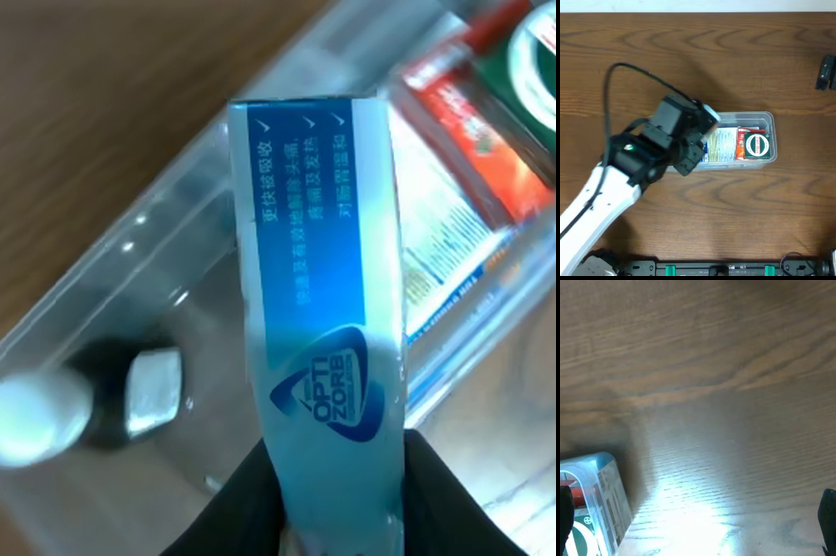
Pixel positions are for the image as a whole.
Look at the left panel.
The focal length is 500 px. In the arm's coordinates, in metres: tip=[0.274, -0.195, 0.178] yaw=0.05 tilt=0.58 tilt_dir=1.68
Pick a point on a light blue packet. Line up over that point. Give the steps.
Light blue packet: pixel (320, 294)
Spot straight below the gripper: (327, 456)
Gap right in the image ≈ 0.000 m
Gap up in the image ≈ 0.028 m
Image right, in the arm's axes = (cos(yaw), sin(yaw)) = (cos(0.05), sin(0.05)) = (0.999, 0.050)
Image up, in the arm's axes = (-sin(yaw), cos(yaw)) = (-0.050, 0.999)
Move = gap right * image right + gap up * image up = 0.000 * (0.999, 0.050) + 0.028 * (-0.050, 0.999) = (-0.001, 0.028) m
Goal = tip + move = (0.274, -0.195) + (-0.001, 0.028) = (0.273, -0.167) m
Distance to move = sqrt((-0.001)^2 + 0.028^2) = 0.028 m
Lined up before the move (within 0.02 m)? 0.028 >= 0.02, so no
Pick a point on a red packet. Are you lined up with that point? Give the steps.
Red packet: pixel (474, 132)
Spot straight below the gripper: (327, 456)
Gap right in the image ≈ 0.060 m
Gap up in the image ≈ 0.116 m
Image right, in the arm's axes = (cos(yaw), sin(yaw)) = (cos(0.05), sin(0.05)) = (0.999, 0.050)
Image up, in the arm's axes = (-sin(yaw), cos(yaw)) = (-0.050, 0.999)
Move = gap right * image right + gap up * image up = 0.060 * (0.999, 0.050) + 0.116 * (-0.050, 0.999) = (0.054, 0.119) m
Goal = tip + move = (0.274, -0.195) + (0.054, 0.119) = (0.328, -0.076) m
Distance to move = sqrt(0.054^2 + 0.119^2) = 0.131 m
Lined up (within 0.02 m)? 0.131 >= 0.02, so no
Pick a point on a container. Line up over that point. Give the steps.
Container: pixel (65, 294)
Spot straight below the gripper: (327, 456)
Gap right in the image ≈ -0.110 m
Gap up in the image ≈ 0.040 m
Image right, in the arm's axes = (cos(yaw), sin(yaw)) = (cos(0.05), sin(0.05)) = (0.999, 0.050)
Image up, in the arm's axes = (-sin(yaw), cos(yaw)) = (-0.050, 0.999)
Move = gap right * image right + gap up * image up = -0.110 * (0.999, 0.050) + 0.040 * (-0.050, 0.999) = (-0.112, 0.034) m
Goal = tip + move = (0.274, -0.195) + (-0.112, 0.034) = (0.162, -0.161) m
Distance to move = sqrt((-0.112)^2 + 0.034^2) = 0.117 m
Lined up before the move (within 0.02 m)? 0.117 >= 0.02, so no
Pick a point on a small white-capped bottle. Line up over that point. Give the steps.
Small white-capped bottle: pixel (34, 417)
Spot straight below the gripper: (327, 456)
Gap right in the image ≈ -0.101 m
Gap up in the image ≈ -0.005 m, after correcting for the viewing angle (in raw pixels, the point is above the landing spot)
Image right, in the arm's axes = (cos(yaw), sin(yaw)) = (cos(0.05), sin(0.05)) = (0.999, 0.050)
Image up, in the arm's axes = (-sin(yaw), cos(yaw)) = (-0.050, 0.999)
Move = gap right * image right + gap up * image up = -0.101 * (0.999, 0.050) + (-0.005) * (-0.050, 0.999) = (-0.101, -0.010) m
Goal = tip + move = (0.274, -0.195) + (-0.101, -0.010) = (0.173, -0.205) m
Distance to move = sqrt((-0.101)^2 + (-0.010)^2) = 0.101 m
Lined up before the move (within 0.02 m)? 0.101 >= 0.02, so no
